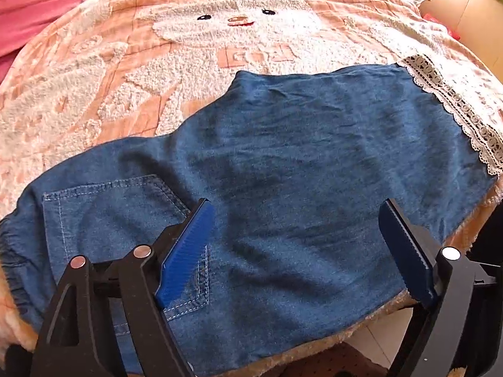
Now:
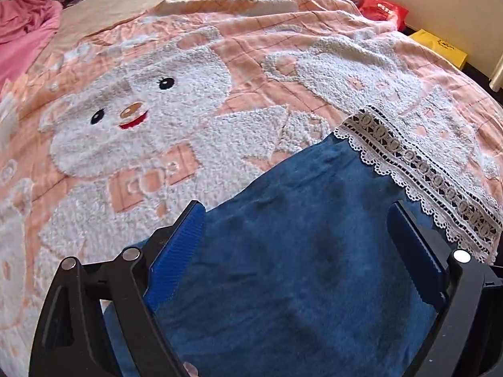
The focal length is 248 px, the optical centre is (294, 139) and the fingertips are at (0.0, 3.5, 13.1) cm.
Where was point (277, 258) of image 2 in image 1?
[356, 107]
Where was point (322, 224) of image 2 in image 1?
[387, 102]
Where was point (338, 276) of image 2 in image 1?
[396, 133]
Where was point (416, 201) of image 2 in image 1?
[450, 113]
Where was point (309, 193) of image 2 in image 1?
[379, 82]
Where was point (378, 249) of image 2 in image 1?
[422, 131]
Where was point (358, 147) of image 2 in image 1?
[412, 74]
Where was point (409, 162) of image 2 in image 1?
[446, 91]
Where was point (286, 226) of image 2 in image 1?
[364, 91]
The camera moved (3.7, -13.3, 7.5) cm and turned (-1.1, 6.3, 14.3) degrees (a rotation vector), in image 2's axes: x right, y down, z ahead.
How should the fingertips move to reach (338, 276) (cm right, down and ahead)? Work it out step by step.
In image 1: (396, 133)
Lens distortion: too large to triangulate
Estimated depth ≈ 16.3 cm
Right of the camera ≈ 3.3 cm
Down from the camera ≈ 10.3 cm
Offset = (right, down, depth) - fingertips = (3.3, 10.3, 16.3) - (0.0, 3.5, 13.1) = (3.3, 6.8, 3.2) cm
Between the fingers? no
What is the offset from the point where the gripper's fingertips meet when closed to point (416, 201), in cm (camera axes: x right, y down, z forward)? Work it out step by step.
In image 1: (450, 113)
Lens distortion: too large to triangulate
Estimated depth ≈ 19.7 cm
Right of the camera ≈ 11.0 cm
Down from the camera ≈ 5.6 cm
Offset = (right, down, depth) - fingertips = (11.0, 5.6, 19.7) - (0.0, 3.5, 13.1) = (11.0, 2.1, 6.6) cm
Between the fingers? no
